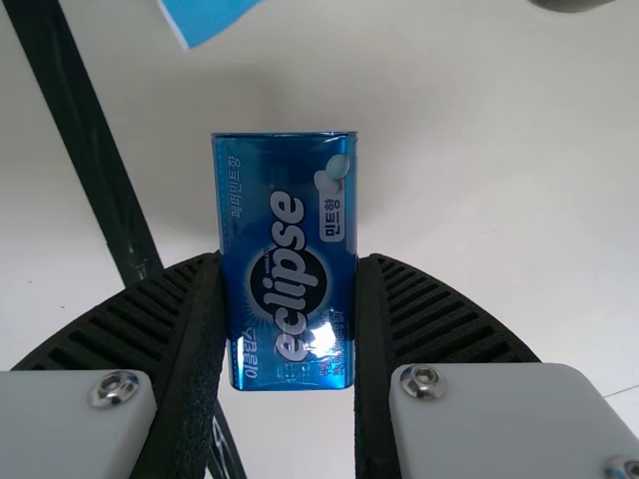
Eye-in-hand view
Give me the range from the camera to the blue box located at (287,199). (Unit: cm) Approximately 10.2 centimetres.
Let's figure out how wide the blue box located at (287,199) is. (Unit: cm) Approximately 3.7 centimetres.
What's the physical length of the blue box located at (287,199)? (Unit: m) Approximately 0.072 metres.
